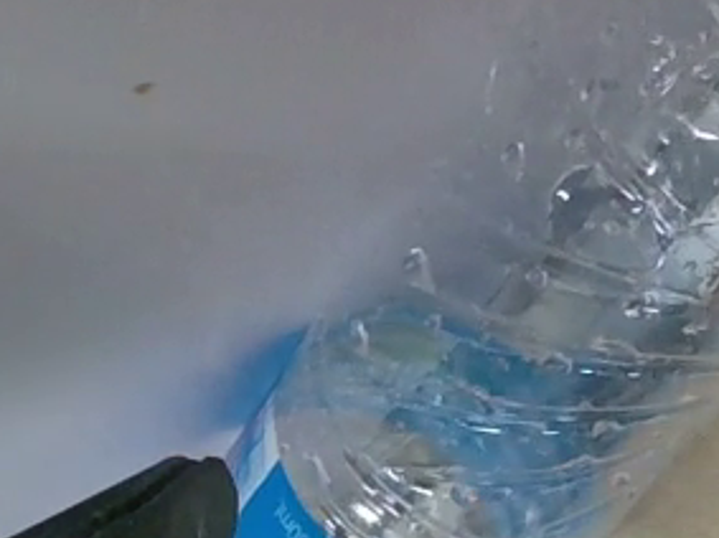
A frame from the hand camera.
At what distance from the camera does the spot at <166, 402> appear? Use cm. Digits only. -> 19.5
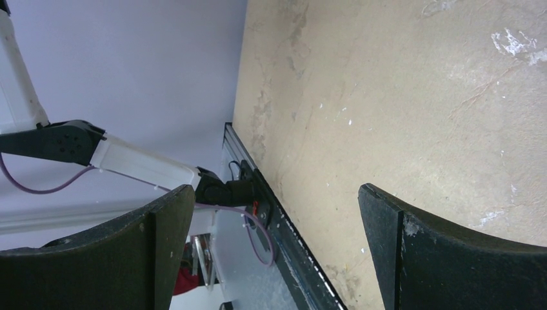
At what distance from the camera does the spot at <173, 286> appear? Use cm. Digits only. -> 12.1
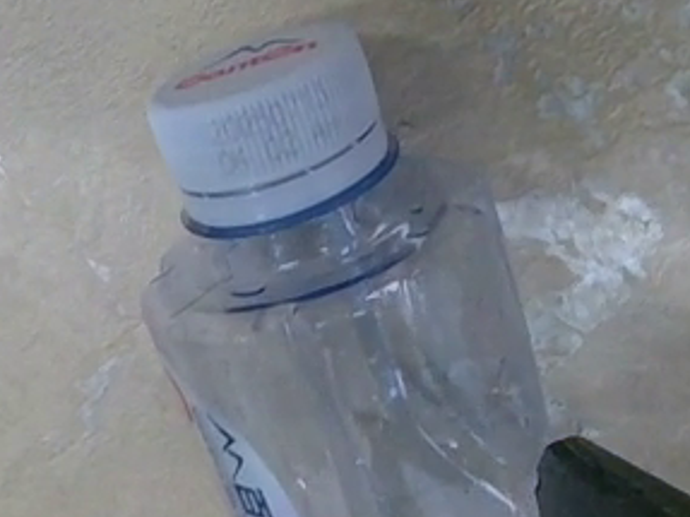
At what distance from the camera does the spot at <479, 256> appear? Use cm. Digits only. -> 15.5
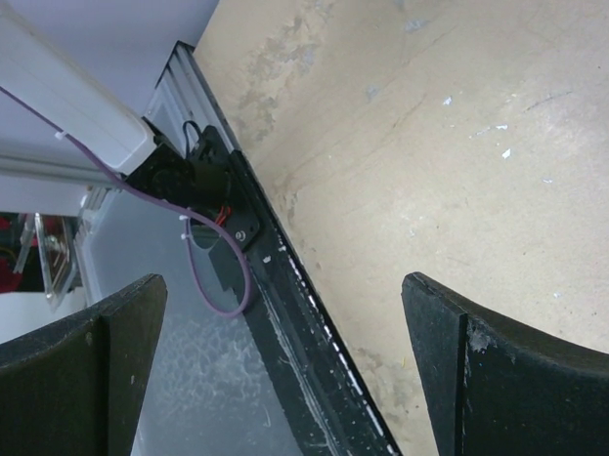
At what distance from the camera does the spot at <433, 263> appear? Use cm. Digits only. -> 37.0
